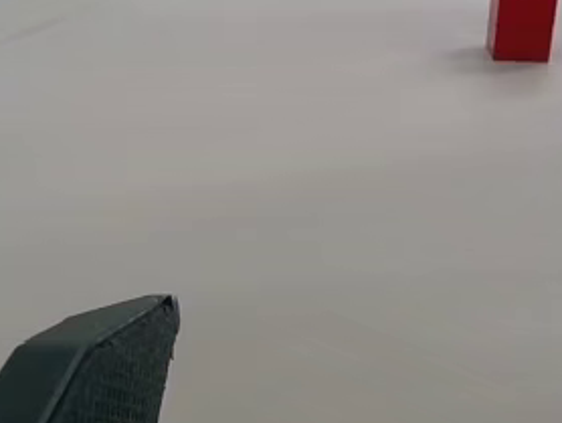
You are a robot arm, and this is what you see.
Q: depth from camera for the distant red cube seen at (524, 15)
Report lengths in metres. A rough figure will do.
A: It's about 0.42 metres away.
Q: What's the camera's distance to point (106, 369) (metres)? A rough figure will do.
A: It's 0.08 metres away.
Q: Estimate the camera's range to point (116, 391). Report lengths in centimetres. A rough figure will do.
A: The camera is 8 centimetres from point (116, 391).
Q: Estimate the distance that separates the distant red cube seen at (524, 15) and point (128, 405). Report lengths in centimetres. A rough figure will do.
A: I get 38 centimetres.
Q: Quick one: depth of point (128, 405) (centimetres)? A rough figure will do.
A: Depth: 8 centimetres.
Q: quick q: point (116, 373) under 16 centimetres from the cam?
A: yep
